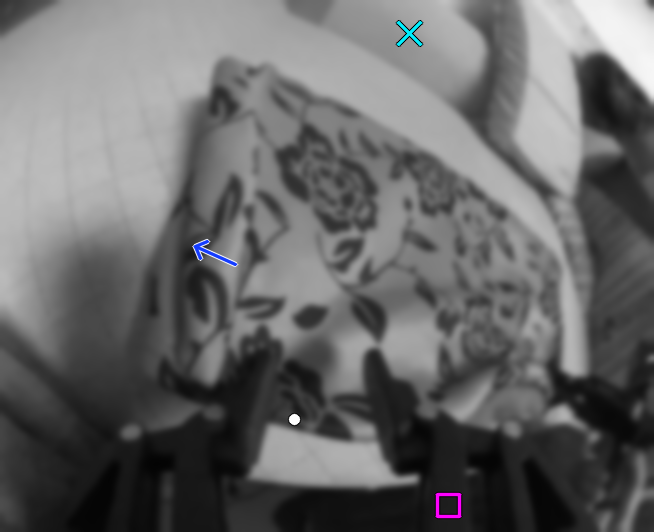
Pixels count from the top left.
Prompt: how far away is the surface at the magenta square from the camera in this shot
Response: 3.9 centimetres.

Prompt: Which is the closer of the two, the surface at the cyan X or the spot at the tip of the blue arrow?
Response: The spot at the tip of the blue arrow.

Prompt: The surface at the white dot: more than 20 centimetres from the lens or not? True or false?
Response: False.

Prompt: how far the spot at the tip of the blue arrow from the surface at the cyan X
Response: 60.6 centimetres.

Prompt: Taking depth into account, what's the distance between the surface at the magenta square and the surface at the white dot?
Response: 8.6 centimetres.

